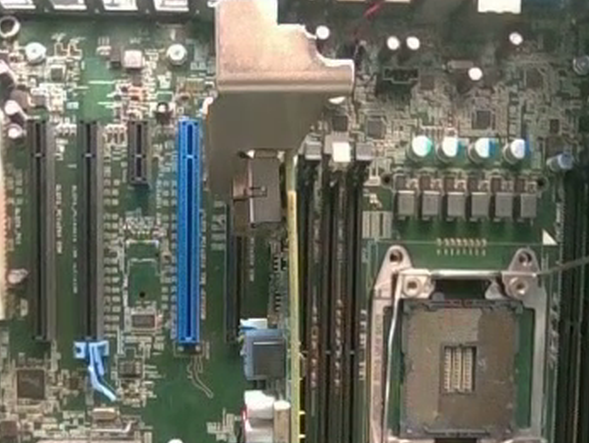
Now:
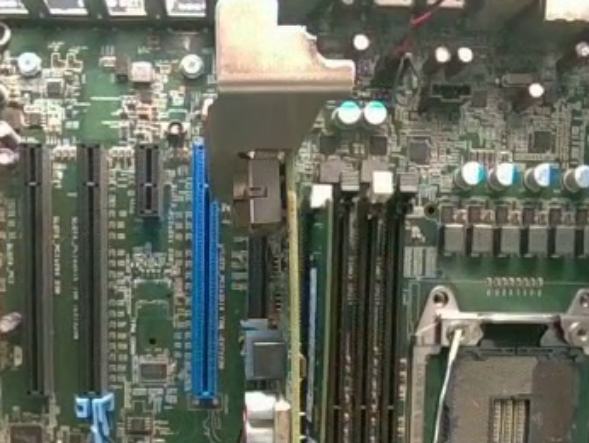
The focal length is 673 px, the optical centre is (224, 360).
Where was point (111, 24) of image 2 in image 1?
[107, 18]
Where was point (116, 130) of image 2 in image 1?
[111, 110]
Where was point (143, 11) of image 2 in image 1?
[135, 6]
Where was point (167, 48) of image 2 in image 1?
[156, 39]
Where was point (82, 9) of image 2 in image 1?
[81, 5]
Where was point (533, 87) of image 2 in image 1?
[472, 71]
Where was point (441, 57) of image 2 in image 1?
[392, 44]
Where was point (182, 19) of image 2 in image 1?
[169, 13]
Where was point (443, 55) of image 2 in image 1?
[393, 43]
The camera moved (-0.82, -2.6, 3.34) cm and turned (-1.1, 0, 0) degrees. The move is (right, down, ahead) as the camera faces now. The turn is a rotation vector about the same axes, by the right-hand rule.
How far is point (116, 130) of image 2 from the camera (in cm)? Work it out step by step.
In image 1: (111, 110)
Lens distortion: small
Corrected for the turn = (111, 110) rotated by (1.1, 0, 0) degrees = (110, 95)
Disparity in y = 95 − 130 = -35 px
Pixels from centre = 95 − 360 = -265 px
Depth = (focal length × move down − pixels from centre × move ahead) / disparity = (673 × (-2.6) − (-265) × 3.34) / (-35) = (-1749.8 − (-885.1)) / (-35) = -864.7 / (-35) = 24.7 cm
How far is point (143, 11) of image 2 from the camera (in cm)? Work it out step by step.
In image 1: (135, 6)
Lens distortion: small
Corrected for the turn = (135, 6) rotated by (1.1, 0, 0) degrees = (134, -11)
Disparity in y = -11 − 11 = -22 px
Pixels from centre = -11 − 360 = -371 px
Depth = (focal length × move down − pixels from centre × move ahead) / disparity = (673 × (-2.6) − (-371) × 3.34) / (-22) = (-1749.8 − (-1239.14)) / (-22) = -510.66 / (-22) = 23.2 cm
